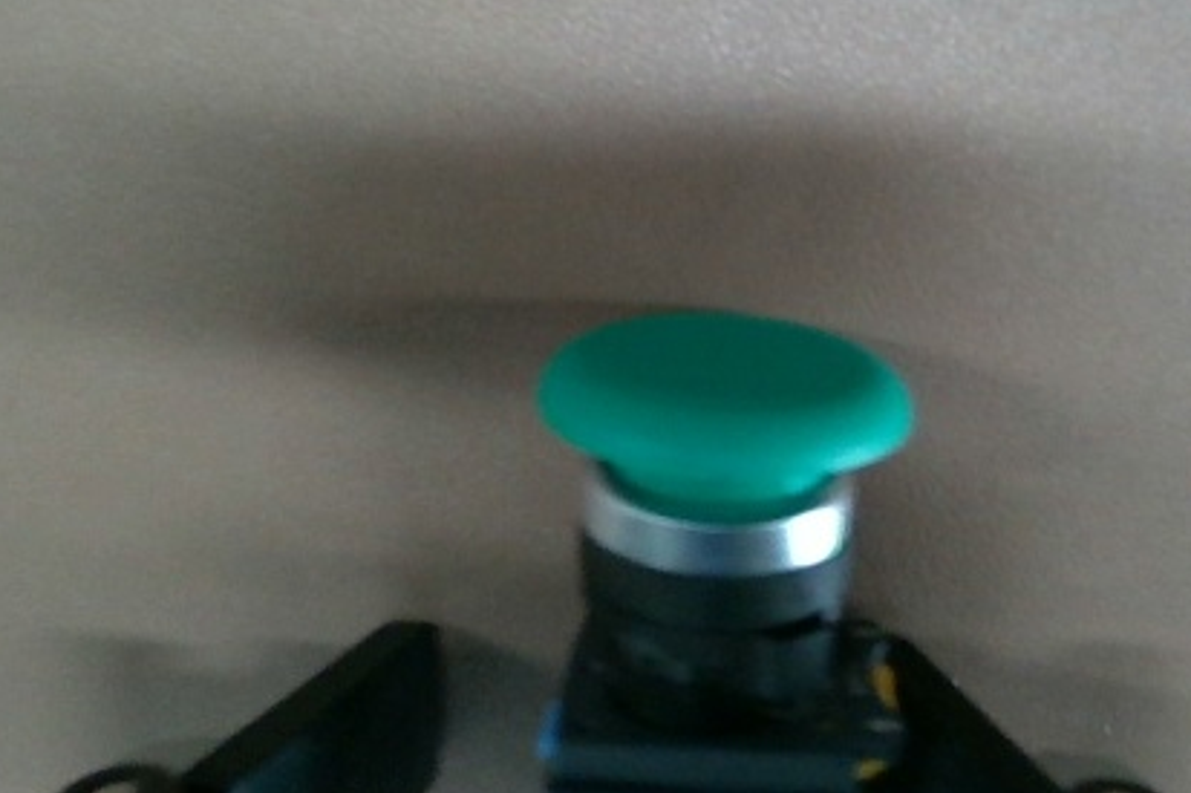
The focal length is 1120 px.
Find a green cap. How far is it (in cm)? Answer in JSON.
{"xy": [719, 416], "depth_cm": 10.8}
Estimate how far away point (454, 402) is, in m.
0.135
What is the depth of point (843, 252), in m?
0.132
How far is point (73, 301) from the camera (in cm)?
13.4
